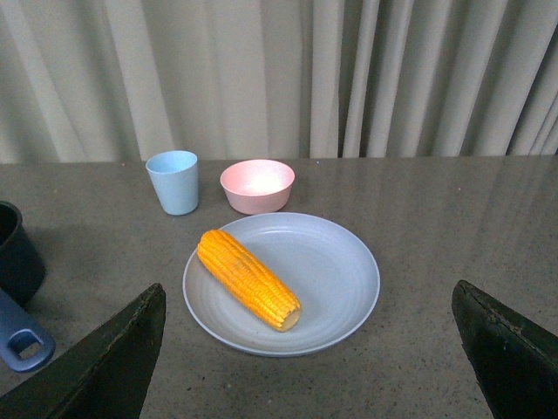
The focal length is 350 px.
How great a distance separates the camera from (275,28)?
58.2cm

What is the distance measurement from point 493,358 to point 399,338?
0.991 feet

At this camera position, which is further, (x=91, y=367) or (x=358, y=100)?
(x=358, y=100)

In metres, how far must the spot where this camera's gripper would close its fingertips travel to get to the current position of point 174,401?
0.27

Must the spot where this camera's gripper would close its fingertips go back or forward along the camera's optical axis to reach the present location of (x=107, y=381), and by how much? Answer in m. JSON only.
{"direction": "back", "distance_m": 0.030}

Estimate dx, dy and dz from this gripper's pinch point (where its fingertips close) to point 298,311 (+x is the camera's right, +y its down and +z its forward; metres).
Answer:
(0.012, 0.077, 0.255)

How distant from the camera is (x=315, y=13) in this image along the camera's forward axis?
0.56 m

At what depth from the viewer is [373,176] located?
0.67 metres

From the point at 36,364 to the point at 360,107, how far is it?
1.992 ft

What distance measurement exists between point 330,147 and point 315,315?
0.41m

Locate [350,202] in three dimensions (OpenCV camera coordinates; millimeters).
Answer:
(121, -19, 587)

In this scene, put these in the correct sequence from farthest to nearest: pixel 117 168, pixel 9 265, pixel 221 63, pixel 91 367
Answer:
1. pixel 117 168
2. pixel 221 63
3. pixel 9 265
4. pixel 91 367

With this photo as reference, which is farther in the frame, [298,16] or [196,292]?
[298,16]

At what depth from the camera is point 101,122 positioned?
0.69 m

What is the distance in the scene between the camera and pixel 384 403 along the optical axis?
304 mm

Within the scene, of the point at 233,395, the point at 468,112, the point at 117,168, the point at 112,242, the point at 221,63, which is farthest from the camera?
the point at 117,168

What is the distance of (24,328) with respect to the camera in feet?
0.88

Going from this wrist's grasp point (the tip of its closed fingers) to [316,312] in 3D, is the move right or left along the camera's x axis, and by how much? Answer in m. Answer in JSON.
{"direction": "right", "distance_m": 0.033}

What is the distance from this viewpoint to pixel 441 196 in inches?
23.60

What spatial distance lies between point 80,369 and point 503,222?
608 millimetres

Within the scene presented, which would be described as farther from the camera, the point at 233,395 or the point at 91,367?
the point at 233,395

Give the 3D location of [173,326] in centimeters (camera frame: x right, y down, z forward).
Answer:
(-11.5, 12.2, 37.4)

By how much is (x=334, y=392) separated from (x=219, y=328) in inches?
5.00

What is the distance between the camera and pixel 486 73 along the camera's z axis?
636mm

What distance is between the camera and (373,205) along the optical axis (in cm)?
57.6

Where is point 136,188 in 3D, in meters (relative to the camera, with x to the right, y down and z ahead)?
(-0.262, -0.045, 0.634)

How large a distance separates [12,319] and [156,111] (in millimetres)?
479
